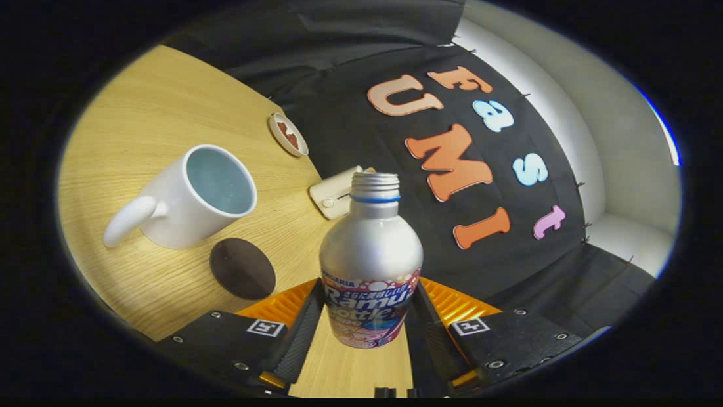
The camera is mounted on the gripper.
What is the depth value of the surface at (486, 202) in centimeters? No need to be exact. Tell me briefly.
Maybe 79 cm.
Distance of the silver bottle near (370, 257) from the lens in centimeters? No need to be exact. Tell me briefly.
Its depth is about 11 cm.
What's the range from the camera to the cream-coloured flat box near (332, 192) in centimeters? No need to be exact. Tell me briefly.
About 65 cm.
ok so the surface at (408, 126) and the surface at (271, 315), which one is further away from the camera in this shot
Tell me briefly.
The surface at (408, 126) is the farther one.
how much further is the surface at (324, 111) than the surface at (337, 191) from the cam
Answer in centimeters. No need to be exact. Tell me briefly.
27 cm behind.
What's the depth to the surface at (500, 301) in centimeters? No need to be exact. Tell me briefly.
The depth is 74 cm.
Distance from the cream-coloured flat box near (332, 192) to the silver bottle near (370, 257) in centimeters? No need to be exact. Tell me briefly.
Straight line: 56 cm.
Where along the depth axis is the surface at (463, 209), counting from the camera in centimeters? No need to be exact. Tell me briefly.
80 cm, roughly.
